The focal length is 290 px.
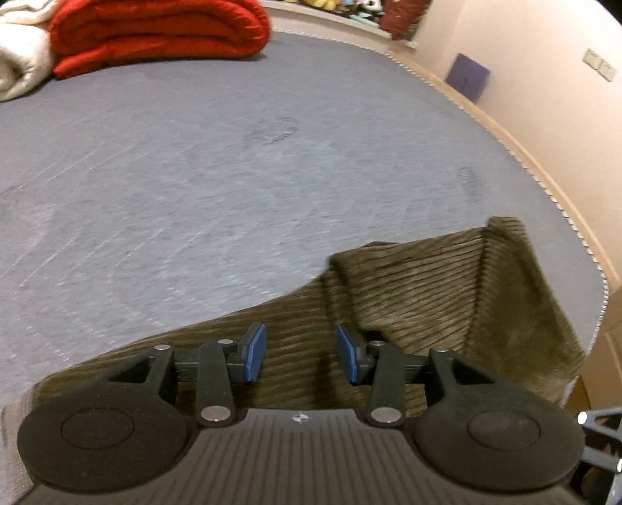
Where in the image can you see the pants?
(428, 295)

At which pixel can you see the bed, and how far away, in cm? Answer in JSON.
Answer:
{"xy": [233, 163], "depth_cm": 35.7}

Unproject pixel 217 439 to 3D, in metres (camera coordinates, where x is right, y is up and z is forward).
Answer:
(-0.019, -0.041, 0.055)

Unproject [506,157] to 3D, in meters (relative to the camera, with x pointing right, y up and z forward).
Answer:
(0.732, 0.369, 0.795)

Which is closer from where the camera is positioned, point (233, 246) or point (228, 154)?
point (233, 246)

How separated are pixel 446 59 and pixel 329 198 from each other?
1749 mm

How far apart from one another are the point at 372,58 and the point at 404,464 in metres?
1.52

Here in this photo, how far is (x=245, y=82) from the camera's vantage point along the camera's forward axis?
21.27 inches

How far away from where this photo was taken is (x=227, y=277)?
0.26 m

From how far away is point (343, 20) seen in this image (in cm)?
108.9

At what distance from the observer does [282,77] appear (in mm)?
613

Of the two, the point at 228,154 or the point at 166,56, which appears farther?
the point at 166,56

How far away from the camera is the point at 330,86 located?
2.128 feet

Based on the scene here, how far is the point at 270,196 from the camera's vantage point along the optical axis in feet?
1.10

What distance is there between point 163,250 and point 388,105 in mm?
697

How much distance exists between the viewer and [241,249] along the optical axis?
0.921 ft

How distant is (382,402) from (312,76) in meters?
0.81

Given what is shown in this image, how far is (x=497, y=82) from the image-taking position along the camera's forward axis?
1099mm

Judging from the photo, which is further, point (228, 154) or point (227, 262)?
point (228, 154)
